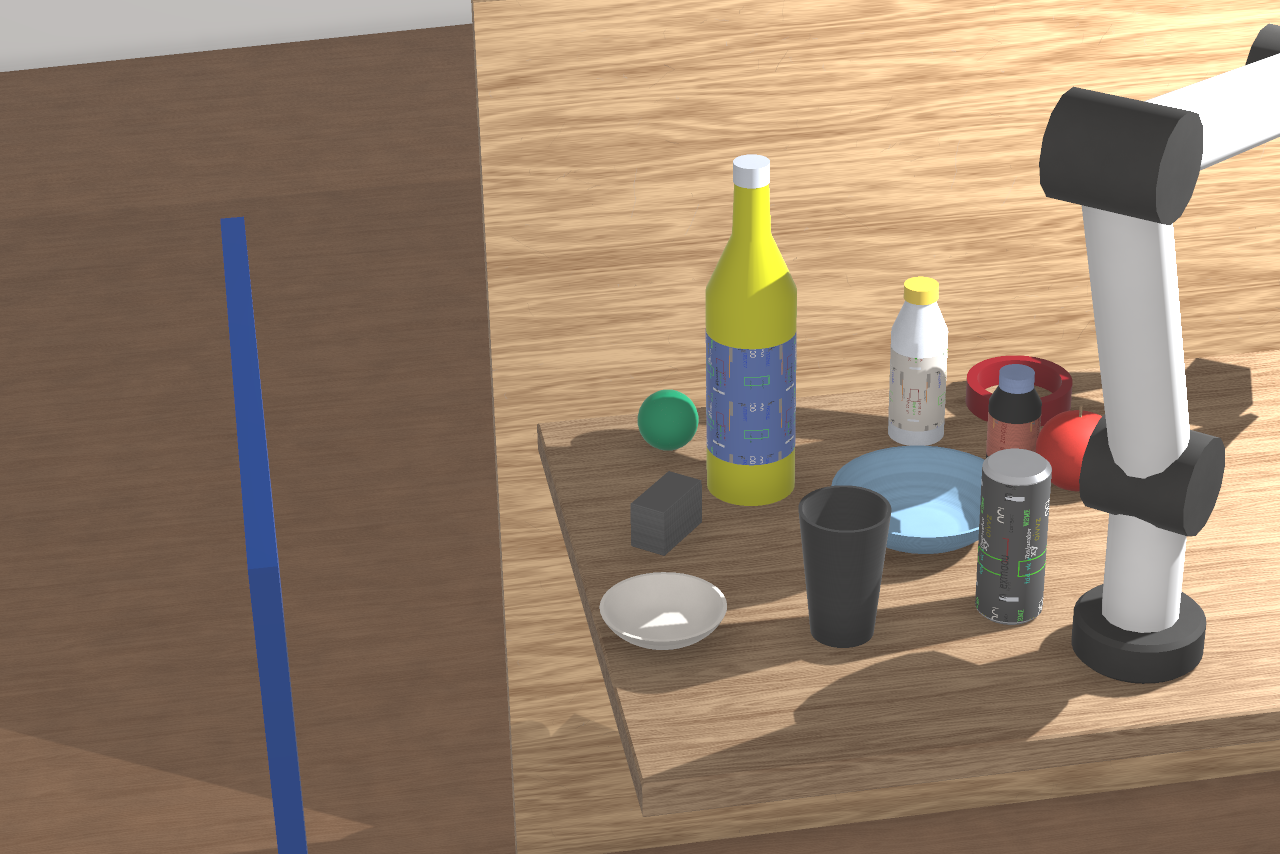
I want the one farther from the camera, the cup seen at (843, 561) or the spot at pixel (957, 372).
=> The spot at pixel (957, 372).
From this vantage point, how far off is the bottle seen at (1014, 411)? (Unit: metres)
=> Around 2.21 m.
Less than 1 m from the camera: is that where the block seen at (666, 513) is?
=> No.
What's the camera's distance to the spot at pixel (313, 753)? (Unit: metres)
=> Around 3.13 m.
